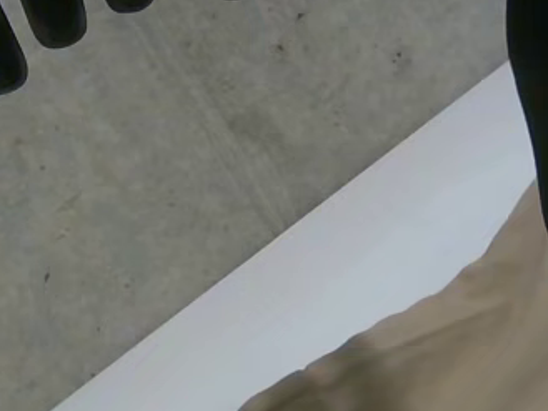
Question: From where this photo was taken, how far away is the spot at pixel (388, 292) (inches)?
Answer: Approx. 15.8 in.

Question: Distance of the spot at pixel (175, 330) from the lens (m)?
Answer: Approx. 0.569 m.

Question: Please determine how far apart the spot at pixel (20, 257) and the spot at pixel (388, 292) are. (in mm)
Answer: Approx. 335 mm.

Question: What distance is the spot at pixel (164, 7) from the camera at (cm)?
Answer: Approx. 60.5 cm.

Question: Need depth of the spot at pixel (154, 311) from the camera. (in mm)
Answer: Approx. 610 mm.

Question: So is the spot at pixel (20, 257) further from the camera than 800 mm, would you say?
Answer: No.

